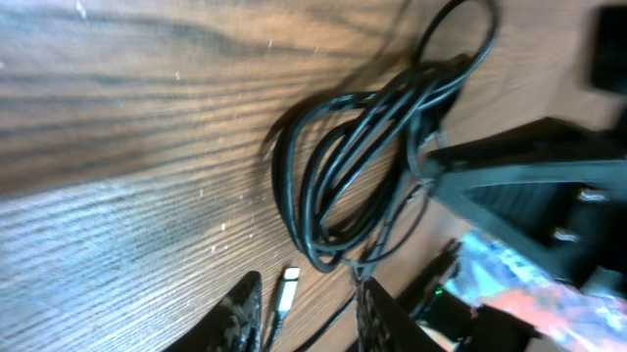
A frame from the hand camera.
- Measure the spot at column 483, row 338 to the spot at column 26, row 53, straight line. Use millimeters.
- Close to 507 mm.
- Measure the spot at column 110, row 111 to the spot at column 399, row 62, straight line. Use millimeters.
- Close to 145 mm.
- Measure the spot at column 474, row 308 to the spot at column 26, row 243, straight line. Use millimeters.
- Close to 522 mm.
